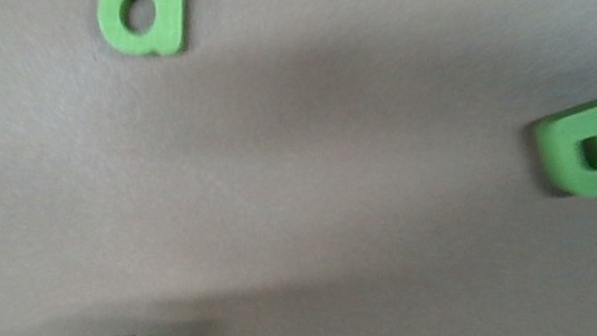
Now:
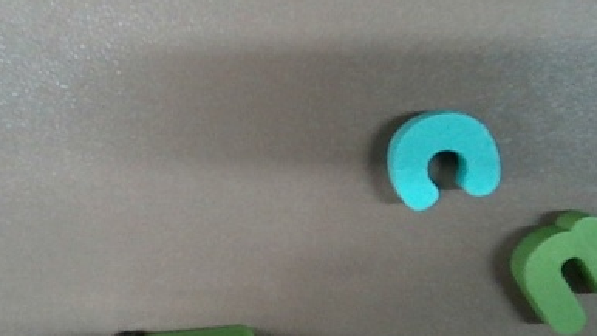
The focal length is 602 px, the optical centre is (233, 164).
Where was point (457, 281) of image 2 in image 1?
out of view
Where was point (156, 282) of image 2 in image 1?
[531, 66]
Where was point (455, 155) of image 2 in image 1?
out of view
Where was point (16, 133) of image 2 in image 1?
out of view
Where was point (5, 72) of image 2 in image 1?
out of view
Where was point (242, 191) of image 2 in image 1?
out of view
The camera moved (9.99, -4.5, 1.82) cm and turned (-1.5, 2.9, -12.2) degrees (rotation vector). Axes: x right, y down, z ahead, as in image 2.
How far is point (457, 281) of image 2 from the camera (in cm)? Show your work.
Same point in image 1: out of view, so can't triangulate
Depth: about 15.2 cm
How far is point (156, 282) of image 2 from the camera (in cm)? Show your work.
Same point in image 1: (531, 66)
Lens distortion: small
Corrected for the turn = (531, 66) rotated by (1.5, -2.9, 12.2) degrees = (510, 113)
Parallax in x = 510 - 156 = 354 px
Pixels from centre = 510 - 233 = 277 px
Depth = (focal length * move right - pixels from centre * move ahead) / parallax = (602 * 9.99 - 277 * 1.82) / 354 = (6013.98 - 504.14) / 354 = 5509.84 / 354 = 15.6 cm
